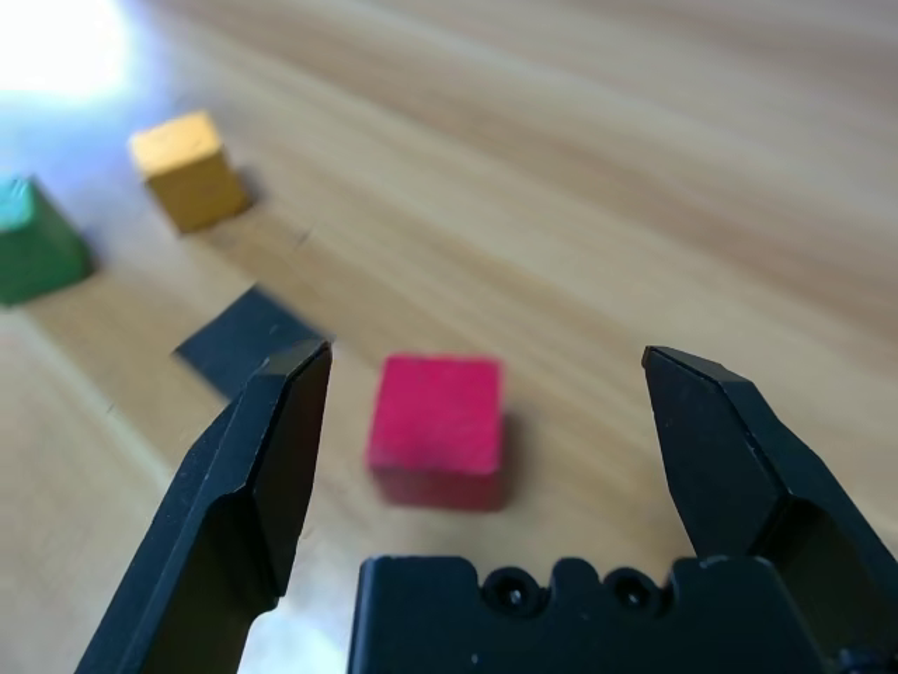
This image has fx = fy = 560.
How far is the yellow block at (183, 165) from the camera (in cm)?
28.5
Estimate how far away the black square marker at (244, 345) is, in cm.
24.2
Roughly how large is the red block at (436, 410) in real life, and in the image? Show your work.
Real span ≈ 5.0 cm
Edges: (433, 506), (438, 357)
Span in pixels = √((438 − 433)² + (506 − 357)²) = 149 px
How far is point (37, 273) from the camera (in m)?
0.26
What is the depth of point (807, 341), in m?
0.22
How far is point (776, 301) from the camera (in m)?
0.23
